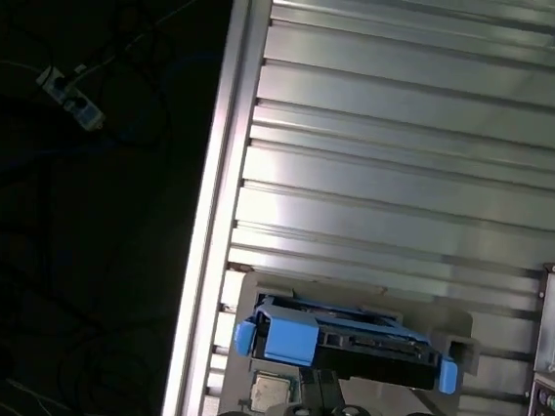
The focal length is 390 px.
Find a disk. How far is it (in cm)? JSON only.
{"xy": [369, 344], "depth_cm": 21.0}
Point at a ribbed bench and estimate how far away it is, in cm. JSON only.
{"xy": [418, 147], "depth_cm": 37.1}
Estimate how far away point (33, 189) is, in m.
1.19
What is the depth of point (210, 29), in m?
1.23
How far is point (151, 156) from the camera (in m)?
1.21
